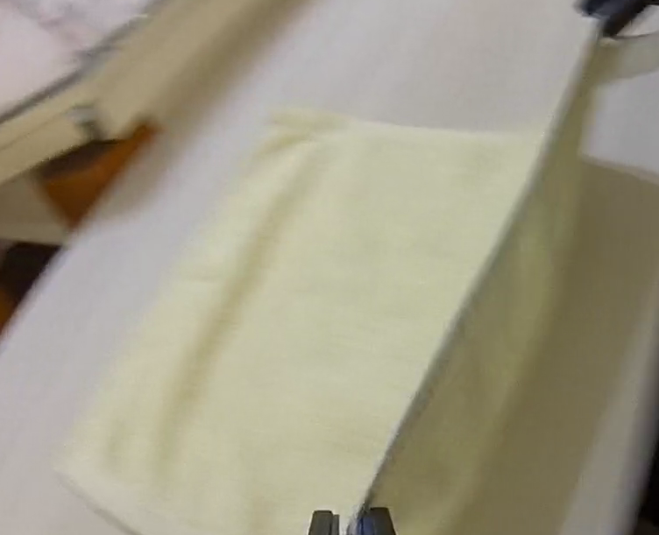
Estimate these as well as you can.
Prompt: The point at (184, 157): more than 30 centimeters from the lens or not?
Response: Yes

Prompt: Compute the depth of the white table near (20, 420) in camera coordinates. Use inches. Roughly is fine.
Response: 13 inches

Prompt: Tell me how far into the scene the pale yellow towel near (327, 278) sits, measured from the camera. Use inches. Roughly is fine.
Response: 13 inches

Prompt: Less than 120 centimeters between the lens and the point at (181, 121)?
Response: Yes

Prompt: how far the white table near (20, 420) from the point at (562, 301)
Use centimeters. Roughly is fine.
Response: 30 centimeters

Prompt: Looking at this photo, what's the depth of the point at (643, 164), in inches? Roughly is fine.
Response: 12 inches

